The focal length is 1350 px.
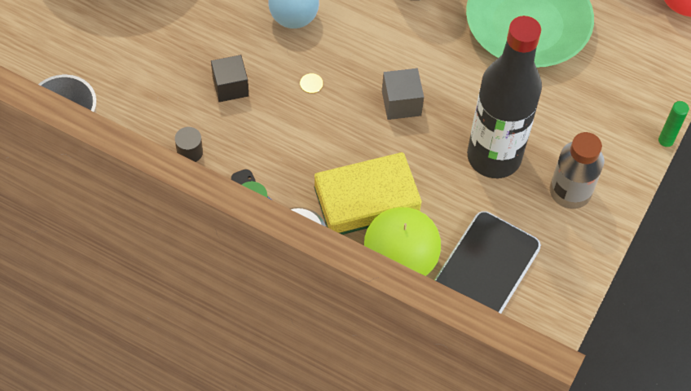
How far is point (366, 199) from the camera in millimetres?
1394

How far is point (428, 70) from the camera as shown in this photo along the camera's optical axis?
4.951 feet

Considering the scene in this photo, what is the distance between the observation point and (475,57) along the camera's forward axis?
1519mm

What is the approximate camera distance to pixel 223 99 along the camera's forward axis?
1478 mm

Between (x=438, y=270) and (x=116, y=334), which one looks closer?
(x=116, y=334)

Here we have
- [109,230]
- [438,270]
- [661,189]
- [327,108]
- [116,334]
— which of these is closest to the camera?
[109,230]

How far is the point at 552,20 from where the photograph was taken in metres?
1.541

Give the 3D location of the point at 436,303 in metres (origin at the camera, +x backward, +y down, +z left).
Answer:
(-0.740, 0.059, -0.050)

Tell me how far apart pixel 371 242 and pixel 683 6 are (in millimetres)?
471

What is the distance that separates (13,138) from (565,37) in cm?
83.9

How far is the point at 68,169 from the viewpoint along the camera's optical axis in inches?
32.74

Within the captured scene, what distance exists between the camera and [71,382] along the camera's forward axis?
4.140ft

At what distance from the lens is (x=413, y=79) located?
145.7 cm

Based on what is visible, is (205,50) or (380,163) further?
(205,50)

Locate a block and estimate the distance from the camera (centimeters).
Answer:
(230,78), 145.6 centimeters

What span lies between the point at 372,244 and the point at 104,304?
1.269ft

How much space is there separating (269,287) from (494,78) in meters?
0.555

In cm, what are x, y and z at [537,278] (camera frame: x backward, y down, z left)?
(-138.9, 8.6, -19.7)
